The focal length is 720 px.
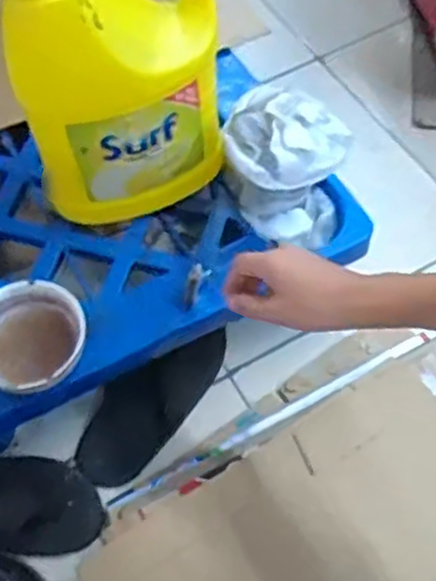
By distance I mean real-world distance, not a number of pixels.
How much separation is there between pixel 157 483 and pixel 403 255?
0.516 metres

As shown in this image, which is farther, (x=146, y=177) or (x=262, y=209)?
(x=262, y=209)

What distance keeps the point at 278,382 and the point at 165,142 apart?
321mm

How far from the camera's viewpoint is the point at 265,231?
83.6 cm

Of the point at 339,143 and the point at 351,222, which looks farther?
the point at 351,222

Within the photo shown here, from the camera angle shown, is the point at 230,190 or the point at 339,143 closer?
the point at 339,143

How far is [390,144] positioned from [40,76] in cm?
57.3

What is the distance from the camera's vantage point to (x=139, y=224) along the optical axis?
81.1 centimetres

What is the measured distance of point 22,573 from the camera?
0.737m

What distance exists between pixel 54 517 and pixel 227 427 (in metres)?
0.221

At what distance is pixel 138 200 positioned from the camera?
0.788 metres

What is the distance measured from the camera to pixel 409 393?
0.791m

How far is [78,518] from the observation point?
775 millimetres

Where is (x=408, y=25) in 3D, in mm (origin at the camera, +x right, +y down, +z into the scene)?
(321, -447, 1247)

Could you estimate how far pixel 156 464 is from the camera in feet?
2.713

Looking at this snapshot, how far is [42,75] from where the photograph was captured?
25.38 inches

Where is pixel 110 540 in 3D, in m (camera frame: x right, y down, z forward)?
(-0.110, 0.255, 0.714)

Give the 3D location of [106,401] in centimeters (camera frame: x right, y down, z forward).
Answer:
(-13.0, 12.9, 82.1)

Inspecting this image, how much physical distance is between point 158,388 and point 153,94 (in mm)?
336

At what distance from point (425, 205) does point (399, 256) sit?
0.083 m

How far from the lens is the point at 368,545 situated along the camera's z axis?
716 millimetres
